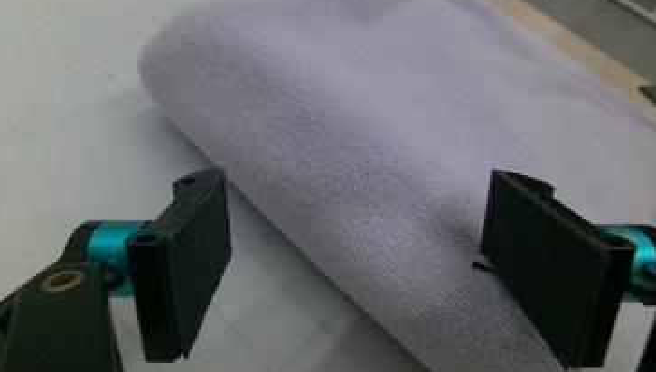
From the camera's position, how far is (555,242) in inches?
2.77

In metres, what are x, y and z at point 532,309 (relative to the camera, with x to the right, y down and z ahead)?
(0.039, 0.024, 0.076)

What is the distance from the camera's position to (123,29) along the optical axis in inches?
6.42

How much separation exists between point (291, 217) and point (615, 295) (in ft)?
0.25

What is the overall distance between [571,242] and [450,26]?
5.54 inches

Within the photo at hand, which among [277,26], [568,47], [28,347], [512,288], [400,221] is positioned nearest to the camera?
[28,347]

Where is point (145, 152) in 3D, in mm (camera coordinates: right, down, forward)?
(-62, -11, 132)

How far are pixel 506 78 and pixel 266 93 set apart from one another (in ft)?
0.38

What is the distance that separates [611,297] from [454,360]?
1.52 inches

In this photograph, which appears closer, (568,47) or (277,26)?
(277,26)

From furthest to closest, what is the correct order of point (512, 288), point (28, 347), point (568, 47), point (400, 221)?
point (568, 47) → point (400, 221) → point (512, 288) → point (28, 347)

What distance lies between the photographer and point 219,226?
0.09 metres

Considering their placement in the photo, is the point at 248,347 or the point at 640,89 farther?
the point at 640,89

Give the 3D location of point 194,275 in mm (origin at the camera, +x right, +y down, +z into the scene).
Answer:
(-25, 17, 74)

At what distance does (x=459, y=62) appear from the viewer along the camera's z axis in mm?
166

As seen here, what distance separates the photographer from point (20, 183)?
0.11 meters

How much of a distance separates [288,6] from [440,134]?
6.4cm

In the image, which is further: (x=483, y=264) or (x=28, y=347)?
(x=483, y=264)

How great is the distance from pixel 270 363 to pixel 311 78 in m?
0.08

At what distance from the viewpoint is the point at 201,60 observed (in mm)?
116

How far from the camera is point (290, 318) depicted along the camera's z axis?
0.12m

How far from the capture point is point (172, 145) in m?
0.14

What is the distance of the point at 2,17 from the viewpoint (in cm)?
14.8
